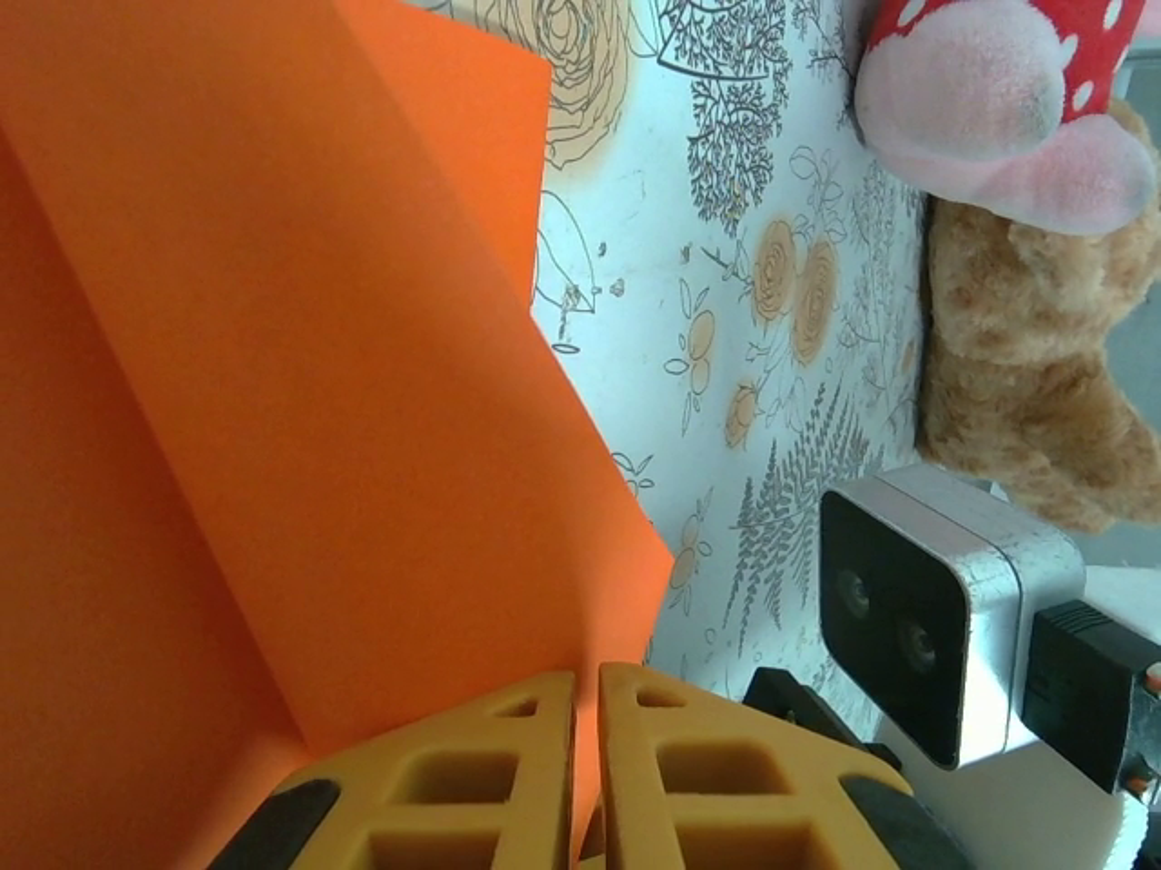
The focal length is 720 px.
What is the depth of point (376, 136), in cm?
6.4
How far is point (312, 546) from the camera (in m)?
0.072
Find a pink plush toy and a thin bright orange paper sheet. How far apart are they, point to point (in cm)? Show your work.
Pink plush toy: pixel (982, 95), depth ≈ 16.4 cm
Thin bright orange paper sheet: pixel (292, 249), depth ≈ 6.3 cm
Difference in the image plane ≈ 13.5 cm
Depth difference = 16.4 − 6.3 = 10.1 cm
Total distance = √(difference in the image plane² + depth difference²) = √(13.5² + 10.1²) = 16.9 cm
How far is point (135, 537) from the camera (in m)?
0.065
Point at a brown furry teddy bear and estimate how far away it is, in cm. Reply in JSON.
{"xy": [1025, 412], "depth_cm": 35.8}
